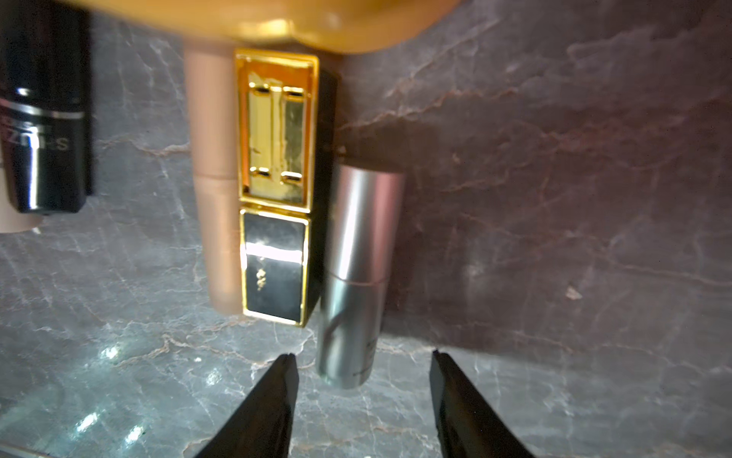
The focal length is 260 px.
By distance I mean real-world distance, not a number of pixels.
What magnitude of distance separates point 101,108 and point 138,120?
16mm

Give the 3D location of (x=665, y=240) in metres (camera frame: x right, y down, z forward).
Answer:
(0.099, 0.005, 0.083)

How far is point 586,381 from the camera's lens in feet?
0.338

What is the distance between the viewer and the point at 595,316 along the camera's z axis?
9.4 centimetres

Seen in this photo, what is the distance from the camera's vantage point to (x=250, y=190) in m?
0.077

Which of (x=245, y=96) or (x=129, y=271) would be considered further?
(x=129, y=271)

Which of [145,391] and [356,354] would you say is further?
[145,391]

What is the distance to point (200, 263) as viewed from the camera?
115mm

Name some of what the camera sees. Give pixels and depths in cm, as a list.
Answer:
- beige tube [214,178]: 8.1 cm
- grey table [554,237]: 8.8 cm
- gold-and-black lipstick [277,190]: 7.6 cm

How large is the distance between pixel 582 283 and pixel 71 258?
0.734 feet

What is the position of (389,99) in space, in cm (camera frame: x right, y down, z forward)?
(0.9, -3.8, 8.3)

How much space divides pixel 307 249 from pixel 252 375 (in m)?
0.091

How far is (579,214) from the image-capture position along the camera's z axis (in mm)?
85

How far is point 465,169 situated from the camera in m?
0.086

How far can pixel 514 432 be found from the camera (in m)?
0.116

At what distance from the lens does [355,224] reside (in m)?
0.077

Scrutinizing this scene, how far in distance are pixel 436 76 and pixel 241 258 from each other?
0.082 meters

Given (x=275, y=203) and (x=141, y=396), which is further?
(x=141, y=396)
